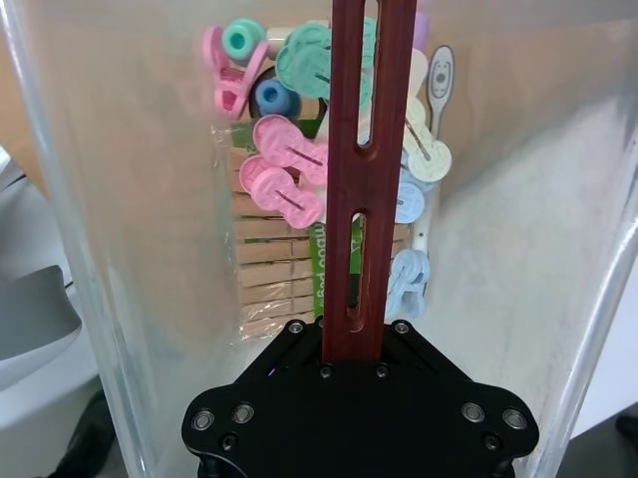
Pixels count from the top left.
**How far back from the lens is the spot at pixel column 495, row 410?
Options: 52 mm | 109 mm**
109 mm

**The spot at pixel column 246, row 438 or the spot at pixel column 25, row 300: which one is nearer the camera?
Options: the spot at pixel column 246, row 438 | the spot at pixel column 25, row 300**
the spot at pixel column 246, row 438

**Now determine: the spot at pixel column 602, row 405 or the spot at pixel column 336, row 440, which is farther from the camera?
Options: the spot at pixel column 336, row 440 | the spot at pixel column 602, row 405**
the spot at pixel column 602, row 405

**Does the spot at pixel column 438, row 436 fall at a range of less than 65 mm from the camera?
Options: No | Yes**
No

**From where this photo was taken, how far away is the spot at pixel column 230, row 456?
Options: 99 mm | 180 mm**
99 mm

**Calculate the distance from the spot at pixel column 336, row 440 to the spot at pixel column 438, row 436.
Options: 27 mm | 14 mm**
27 mm

